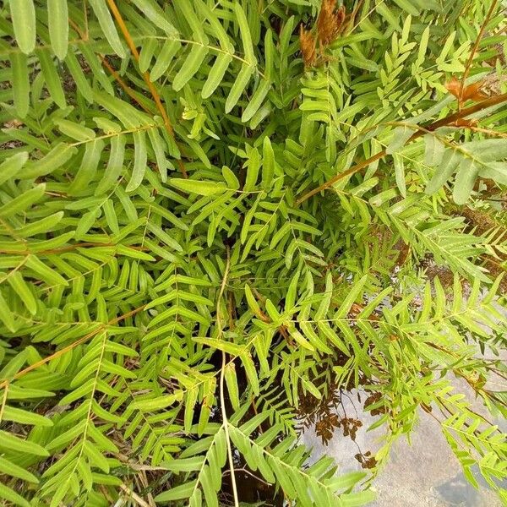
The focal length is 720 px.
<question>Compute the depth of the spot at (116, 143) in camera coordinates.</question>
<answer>68.9 cm</answer>
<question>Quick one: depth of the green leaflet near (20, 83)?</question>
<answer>62.6 cm</answer>
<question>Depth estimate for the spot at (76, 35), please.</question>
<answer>65.9 cm</answer>
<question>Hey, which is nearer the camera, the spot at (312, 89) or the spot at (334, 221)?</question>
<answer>the spot at (312, 89)</answer>
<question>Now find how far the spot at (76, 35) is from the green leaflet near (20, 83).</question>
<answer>7.3 cm</answer>
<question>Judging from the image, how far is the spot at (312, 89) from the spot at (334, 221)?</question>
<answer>21.3 cm</answer>
